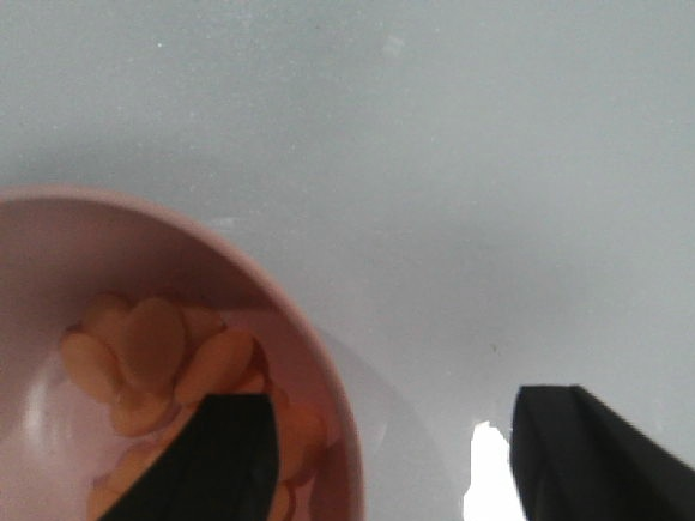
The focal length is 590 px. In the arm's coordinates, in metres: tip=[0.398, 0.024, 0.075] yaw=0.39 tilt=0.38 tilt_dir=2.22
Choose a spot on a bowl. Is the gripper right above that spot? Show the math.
Bowl: pixel (76, 242)
Where the gripper would land: (414, 379)
Error right in the picture ≈ -0.080 m
Error up in the picture ≈ 0.042 m
Picture right, in the arm's axes = (cos(yaw), sin(yaw)) = (cos(0.39), sin(0.39)) = (0.925, 0.380)
Picture up, in the arm's axes = (-sin(yaw), cos(yaw)) = (-0.380, 0.925)
Move = error right × picture right + error up × picture up = -0.080 × (0.925, 0.380) + 0.042 × (-0.380, 0.925) = (-0.090, 0.008) m
New position = tip + move = (0.398, 0.024) + (-0.090, 0.008) = (0.308, 0.032) m
Distance to move = √((-0.090)² + 0.008²) = 0.090 m
Lined up (within 0.02 m)? 0.090 ≥ 0.02, so no
